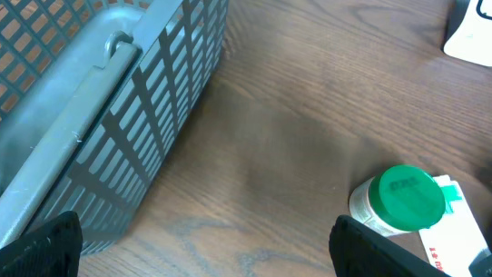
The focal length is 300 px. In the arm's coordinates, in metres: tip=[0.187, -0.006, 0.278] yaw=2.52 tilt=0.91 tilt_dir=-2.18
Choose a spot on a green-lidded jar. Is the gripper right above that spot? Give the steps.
Green-lidded jar: pixel (397, 202)
Where the gripper would land: (208, 261)
Offset right in the picture ≈ 0.192 m
Offset up in the picture ≈ 0.051 m
Picture right, in the arm's axes = (cos(yaw), sin(yaw)) = (cos(2.52), sin(2.52)) = (-0.813, 0.582)
Picture up, in the arm's axes = (-sin(yaw), cos(yaw)) = (-0.582, -0.813)
Move = offset right · picture right + offset up · picture up = 0.192 · (-0.813, 0.582) + 0.051 · (-0.582, -0.813) = (-0.186, 0.070) m
New position = tip + move = (0.187, -0.006) + (-0.186, 0.070) = (0.001, 0.064) m
Length of the move = √((-0.186)² + 0.070²) = 0.199 m
Lined up (within 0.02 m)? 0.199 ≥ 0.02, so no
